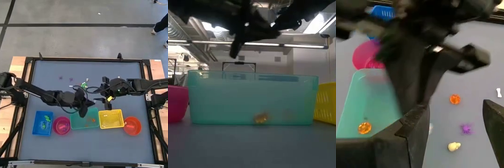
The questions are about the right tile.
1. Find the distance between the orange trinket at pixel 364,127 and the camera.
0.290 meters.
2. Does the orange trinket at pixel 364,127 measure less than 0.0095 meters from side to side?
No.
